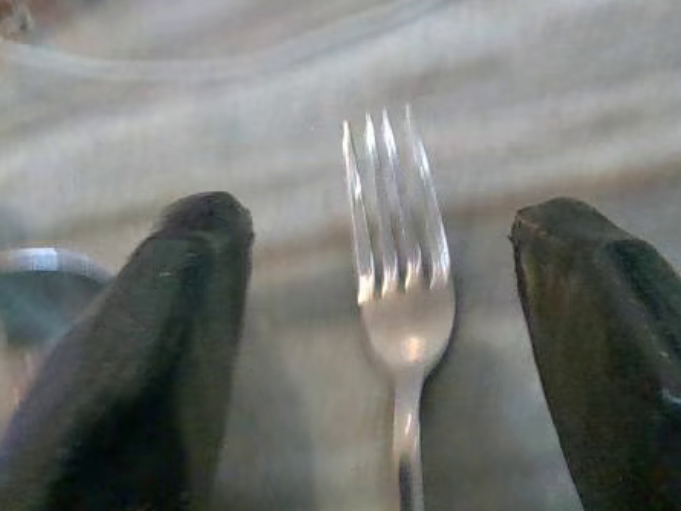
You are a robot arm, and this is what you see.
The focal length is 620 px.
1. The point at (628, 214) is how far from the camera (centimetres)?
around 13 cm
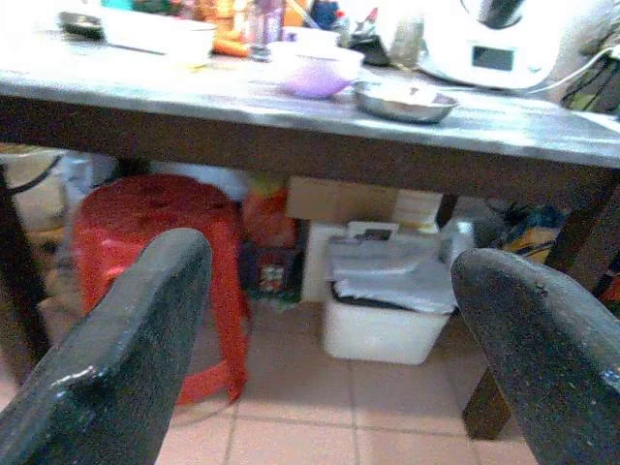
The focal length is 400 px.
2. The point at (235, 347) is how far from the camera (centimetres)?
around 85 cm
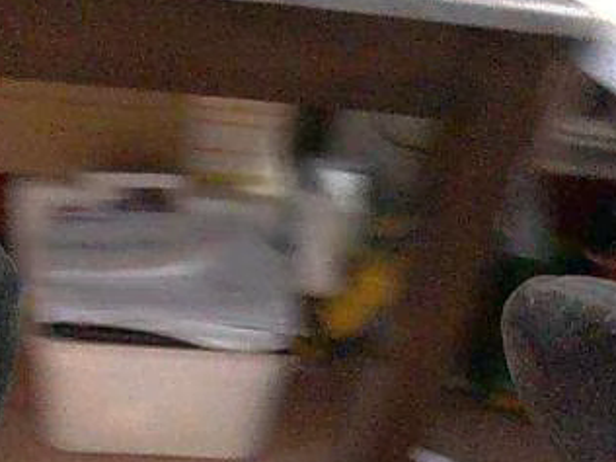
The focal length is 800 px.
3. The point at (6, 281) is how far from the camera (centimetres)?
around 9 cm
